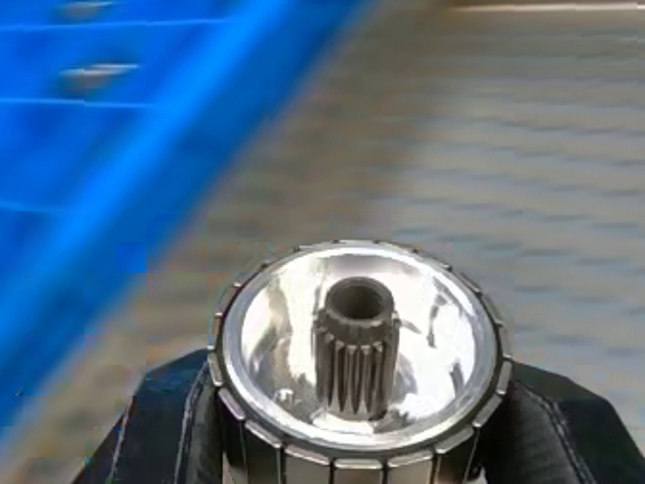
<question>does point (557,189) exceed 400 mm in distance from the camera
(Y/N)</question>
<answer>N</answer>
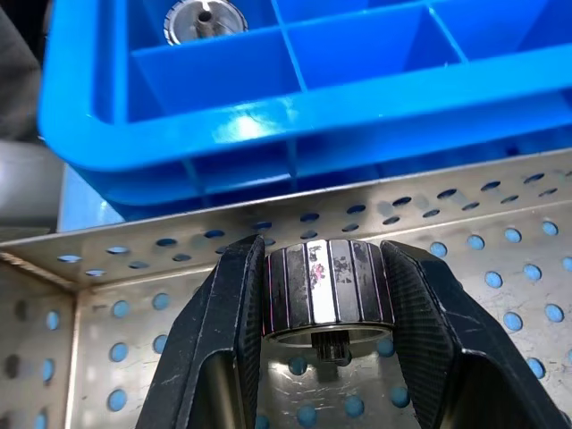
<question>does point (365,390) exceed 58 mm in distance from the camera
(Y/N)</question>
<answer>Y</answer>
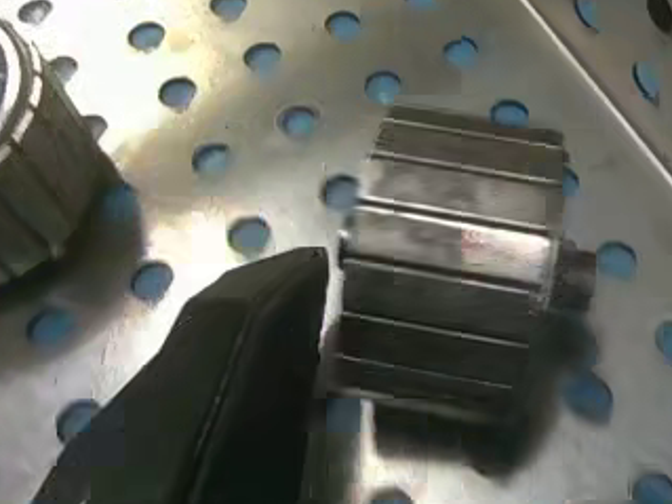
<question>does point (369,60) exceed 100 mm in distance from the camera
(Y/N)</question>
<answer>Y</answer>
